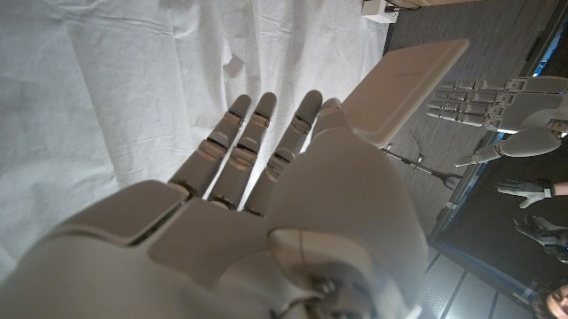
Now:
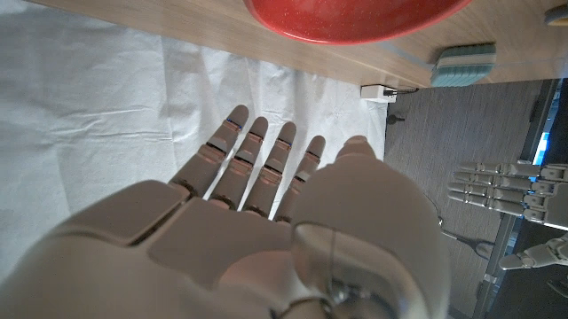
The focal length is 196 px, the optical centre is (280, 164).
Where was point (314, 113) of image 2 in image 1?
[312, 25]
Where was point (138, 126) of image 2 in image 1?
[140, 13]
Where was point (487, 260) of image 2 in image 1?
[452, 191]
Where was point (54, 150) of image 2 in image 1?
[65, 27]
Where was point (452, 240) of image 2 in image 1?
[427, 175]
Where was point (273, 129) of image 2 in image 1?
[272, 39]
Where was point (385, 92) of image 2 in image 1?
[387, 8]
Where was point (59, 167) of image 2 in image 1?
[72, 45]
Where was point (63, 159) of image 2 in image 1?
[75, 37]
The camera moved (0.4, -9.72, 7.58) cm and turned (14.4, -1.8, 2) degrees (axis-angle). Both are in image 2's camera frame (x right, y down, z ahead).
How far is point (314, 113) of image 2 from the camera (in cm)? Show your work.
In image 1: (312, 25)
Lens distortion: small, but non-square pixels can throw off triangulation
Estimated depth ≈ 65.2 cm
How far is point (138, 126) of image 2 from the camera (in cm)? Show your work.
In image 1: (140, 13)
Lens distortion: small, but non-square pixels can throw off triangulation
Estimated depth ≈ 39.9 cm
